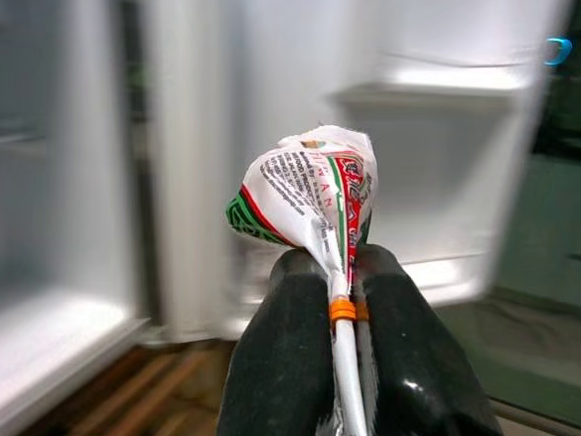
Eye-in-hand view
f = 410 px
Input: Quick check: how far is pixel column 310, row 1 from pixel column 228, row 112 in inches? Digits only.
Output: 4.6
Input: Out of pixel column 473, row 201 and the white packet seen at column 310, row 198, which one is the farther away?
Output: pixel column 473, row 201
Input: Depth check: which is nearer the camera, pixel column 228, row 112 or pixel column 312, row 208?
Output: pixel column 312, row 208
